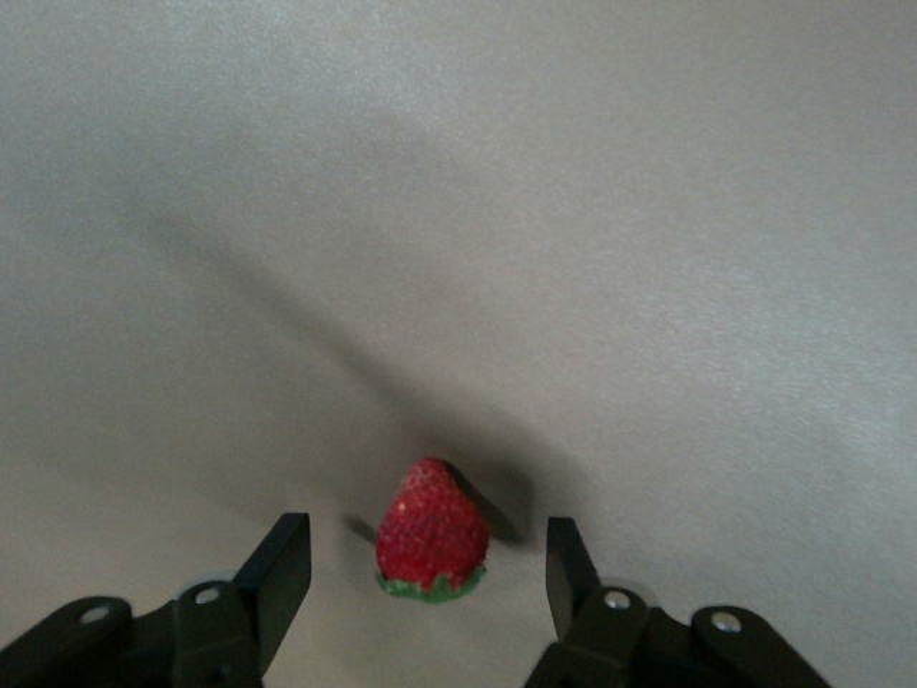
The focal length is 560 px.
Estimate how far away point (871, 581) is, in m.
0.152
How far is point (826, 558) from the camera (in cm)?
15.2
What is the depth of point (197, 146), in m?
0.148
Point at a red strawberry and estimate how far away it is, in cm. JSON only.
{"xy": [434, 533], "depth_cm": 13.9}
